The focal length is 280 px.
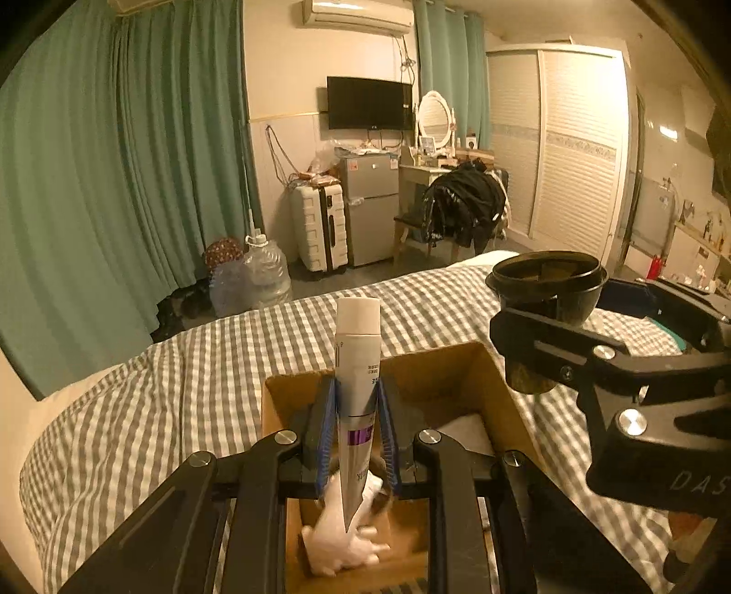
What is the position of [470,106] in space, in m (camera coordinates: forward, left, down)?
(2.003, -1.116, -1.991)

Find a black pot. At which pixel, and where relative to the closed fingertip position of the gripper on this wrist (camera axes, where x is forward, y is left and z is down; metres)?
(548,283), offset (-0.043, -0.073, -0.046)

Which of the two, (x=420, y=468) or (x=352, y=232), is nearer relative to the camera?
(x=420, y=468)

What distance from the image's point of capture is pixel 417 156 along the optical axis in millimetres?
1930

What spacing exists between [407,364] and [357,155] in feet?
5.77

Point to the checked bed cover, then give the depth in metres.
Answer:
[182, 388], 0.322 metres

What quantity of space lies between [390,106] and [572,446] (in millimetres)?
2363

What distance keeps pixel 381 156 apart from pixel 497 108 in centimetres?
160.7

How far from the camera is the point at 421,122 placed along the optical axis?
191.8 centimetres

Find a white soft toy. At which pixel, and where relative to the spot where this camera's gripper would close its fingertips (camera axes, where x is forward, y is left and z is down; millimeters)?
(342, 543), offset (39, 10, 151)

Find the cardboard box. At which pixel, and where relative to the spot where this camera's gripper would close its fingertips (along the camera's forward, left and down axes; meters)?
(461, 379), offset (0.173, -0.124, 0.042)

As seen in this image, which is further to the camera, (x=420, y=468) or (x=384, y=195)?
(x=384, y=195)

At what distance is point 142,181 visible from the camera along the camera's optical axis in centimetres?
136.4

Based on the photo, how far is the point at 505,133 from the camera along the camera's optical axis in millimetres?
2045

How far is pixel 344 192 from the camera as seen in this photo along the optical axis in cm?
173.4

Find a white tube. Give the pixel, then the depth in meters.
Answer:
[358, 365], 0.114 meters

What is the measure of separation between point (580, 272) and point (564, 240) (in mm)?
2581

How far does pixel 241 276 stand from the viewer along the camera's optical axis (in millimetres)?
1526

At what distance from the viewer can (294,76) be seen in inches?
56.71

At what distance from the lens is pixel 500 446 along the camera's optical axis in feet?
0.76

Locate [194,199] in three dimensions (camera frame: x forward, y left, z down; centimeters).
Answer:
(172.3, 119.0, -84.0)
